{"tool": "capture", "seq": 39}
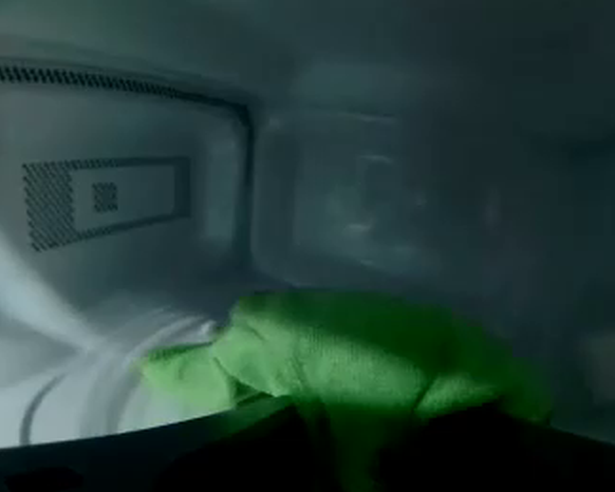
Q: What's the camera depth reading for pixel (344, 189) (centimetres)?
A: 25.3 cm
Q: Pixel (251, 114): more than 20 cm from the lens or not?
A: yes
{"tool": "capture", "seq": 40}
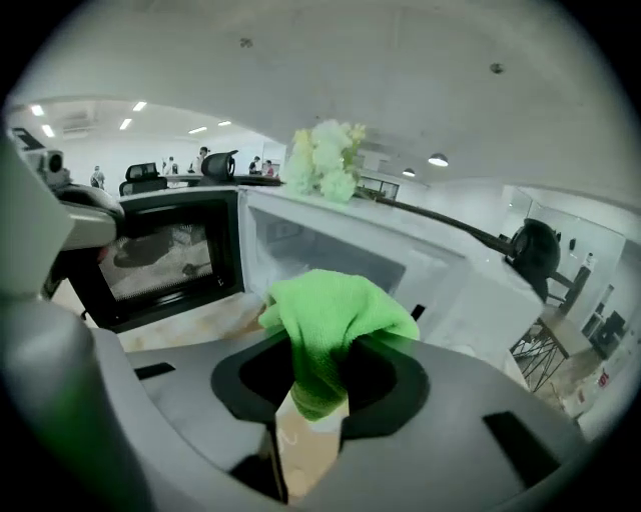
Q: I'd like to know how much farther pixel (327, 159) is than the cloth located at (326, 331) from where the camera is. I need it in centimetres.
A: 10.9 cm
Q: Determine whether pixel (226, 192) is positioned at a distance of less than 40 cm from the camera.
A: yes
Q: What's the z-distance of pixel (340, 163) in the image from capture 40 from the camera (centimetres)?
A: 18.4 cm
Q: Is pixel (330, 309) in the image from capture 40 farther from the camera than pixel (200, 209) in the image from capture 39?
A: no
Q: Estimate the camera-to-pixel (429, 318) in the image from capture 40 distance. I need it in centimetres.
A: 14.0 cm
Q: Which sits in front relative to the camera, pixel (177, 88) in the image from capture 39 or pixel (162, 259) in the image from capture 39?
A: pixel (177, 88) in the image from capture 39
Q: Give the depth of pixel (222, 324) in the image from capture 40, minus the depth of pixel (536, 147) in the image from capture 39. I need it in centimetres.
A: 10.8 cm
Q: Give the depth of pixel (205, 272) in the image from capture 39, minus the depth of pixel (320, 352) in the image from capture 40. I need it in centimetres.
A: 19.9 cm
